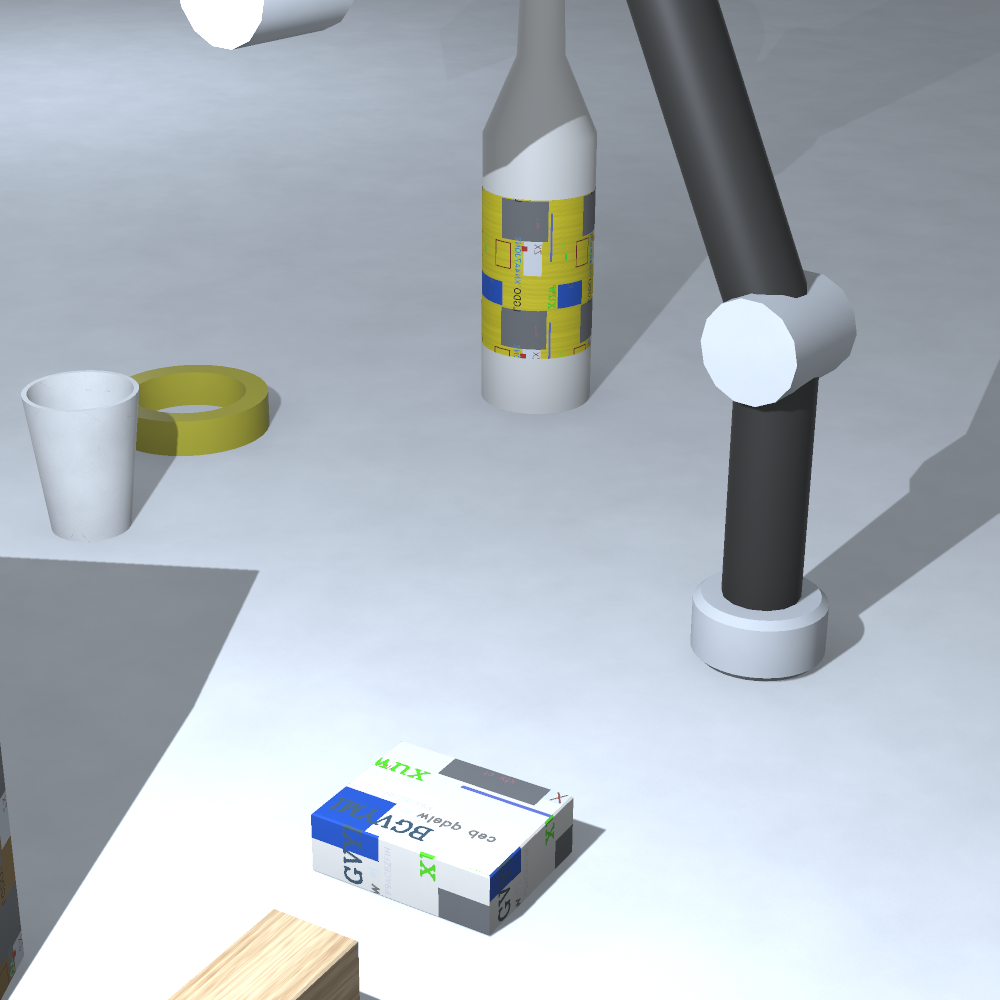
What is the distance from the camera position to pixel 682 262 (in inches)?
65.25

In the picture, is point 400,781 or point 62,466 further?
point 62,466

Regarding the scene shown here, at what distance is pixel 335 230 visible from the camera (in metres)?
1.736

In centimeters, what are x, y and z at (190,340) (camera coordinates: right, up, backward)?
(-23.3, 12.0, -146.8)

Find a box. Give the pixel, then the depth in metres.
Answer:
[443, 836], 0.820 metres

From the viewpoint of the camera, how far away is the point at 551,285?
4.268ft

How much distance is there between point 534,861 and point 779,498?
0.804 feet

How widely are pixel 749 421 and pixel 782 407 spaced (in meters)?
0.019

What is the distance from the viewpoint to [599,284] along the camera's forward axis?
160.0 cm

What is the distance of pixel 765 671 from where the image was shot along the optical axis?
3.266ft

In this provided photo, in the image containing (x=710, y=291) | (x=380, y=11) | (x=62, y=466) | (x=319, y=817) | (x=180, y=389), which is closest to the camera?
(x=319, y=817)

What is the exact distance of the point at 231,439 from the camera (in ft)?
4.177

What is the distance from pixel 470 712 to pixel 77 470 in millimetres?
300

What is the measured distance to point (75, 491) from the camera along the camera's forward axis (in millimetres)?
1130

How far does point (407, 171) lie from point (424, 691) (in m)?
1.025

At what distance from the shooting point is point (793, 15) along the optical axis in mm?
2706

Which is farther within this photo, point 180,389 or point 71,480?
point 180,389

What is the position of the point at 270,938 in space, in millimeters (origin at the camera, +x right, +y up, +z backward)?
(-85, -163, -726)
